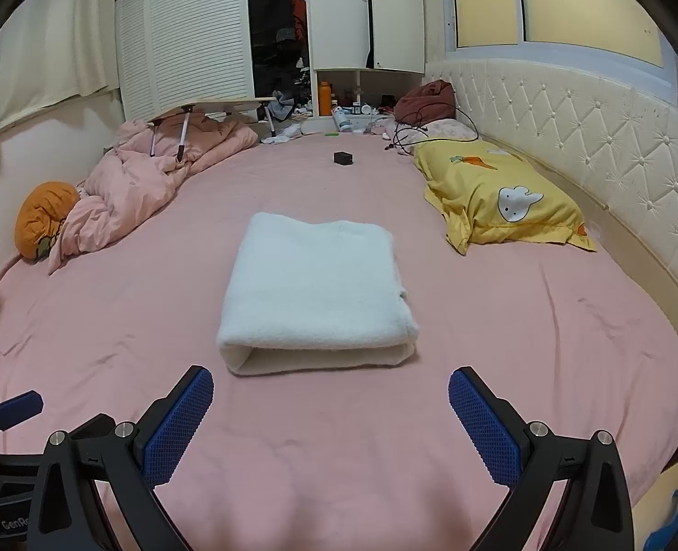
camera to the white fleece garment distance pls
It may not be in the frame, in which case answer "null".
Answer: Approx. 13 inches
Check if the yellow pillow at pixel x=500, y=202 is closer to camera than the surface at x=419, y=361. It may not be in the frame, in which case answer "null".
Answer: No
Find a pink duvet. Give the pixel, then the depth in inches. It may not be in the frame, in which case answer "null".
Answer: x=149, y=184, 27 inches
